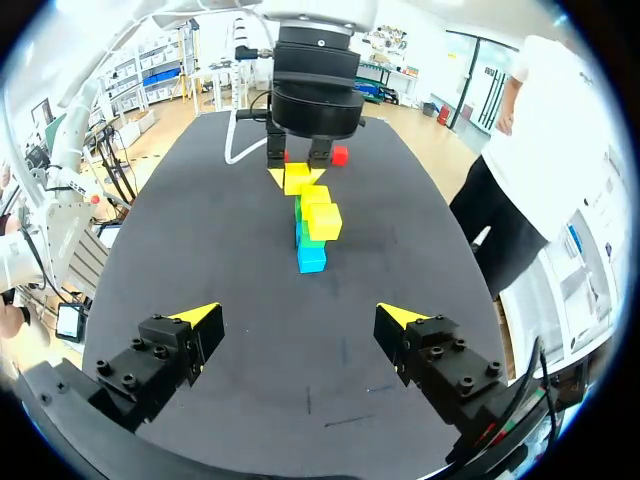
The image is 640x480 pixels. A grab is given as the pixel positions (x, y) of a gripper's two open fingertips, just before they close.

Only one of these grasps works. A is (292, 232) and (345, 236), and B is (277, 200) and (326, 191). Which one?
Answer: A

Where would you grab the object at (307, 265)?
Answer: [[295, 227], [341, 234]]

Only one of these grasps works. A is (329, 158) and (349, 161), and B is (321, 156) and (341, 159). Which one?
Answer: A

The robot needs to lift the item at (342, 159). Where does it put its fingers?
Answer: [[327, 157], [350, 160]]

